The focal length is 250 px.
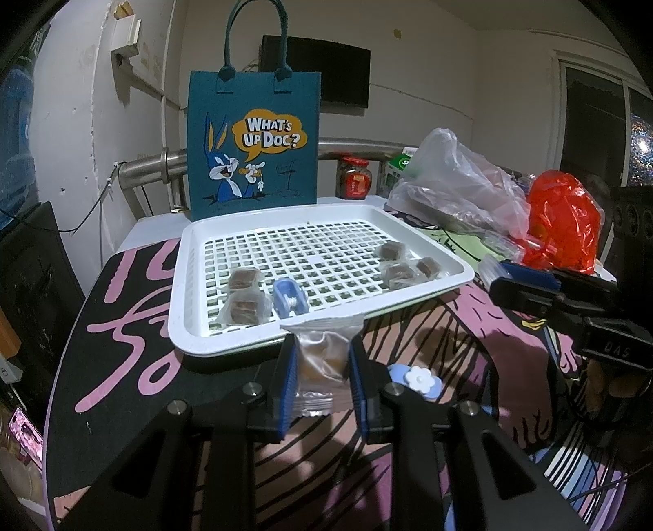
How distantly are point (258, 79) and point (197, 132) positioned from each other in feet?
0.506

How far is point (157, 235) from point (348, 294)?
0.366 metres

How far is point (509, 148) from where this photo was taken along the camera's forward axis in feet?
5.538

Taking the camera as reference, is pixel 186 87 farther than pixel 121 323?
Yes

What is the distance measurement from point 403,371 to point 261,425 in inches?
4.81

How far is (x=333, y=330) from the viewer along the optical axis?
11.9cm

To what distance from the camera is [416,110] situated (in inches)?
66.63

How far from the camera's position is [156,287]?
252mm

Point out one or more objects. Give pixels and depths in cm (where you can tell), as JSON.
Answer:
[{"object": "white grid tray", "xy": [183, 286], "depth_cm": 20.5}, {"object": "teal cartoon tote bag", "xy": [255, 138], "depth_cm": 41.6}, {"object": "red bag", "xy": [563, 220]}, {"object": "blue hair clip", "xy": [289, 295], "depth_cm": 21.6}, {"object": "clear-wrapped brown snack packet", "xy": [322, 367]}, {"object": "white flower", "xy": [414, 380], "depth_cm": 15.2}]

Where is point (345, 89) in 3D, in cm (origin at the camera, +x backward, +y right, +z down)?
(-134.4, 15.1, -125.3)

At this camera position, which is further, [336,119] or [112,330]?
[336,119]

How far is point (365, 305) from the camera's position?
0.196 meters

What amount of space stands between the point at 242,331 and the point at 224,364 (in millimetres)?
43

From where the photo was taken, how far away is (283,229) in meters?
0.378

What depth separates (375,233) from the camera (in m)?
0.389

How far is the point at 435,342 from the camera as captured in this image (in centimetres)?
21.4

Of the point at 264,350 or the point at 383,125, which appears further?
the point at 383,125

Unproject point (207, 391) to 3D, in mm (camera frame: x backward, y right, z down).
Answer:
(-158, -87, 86)
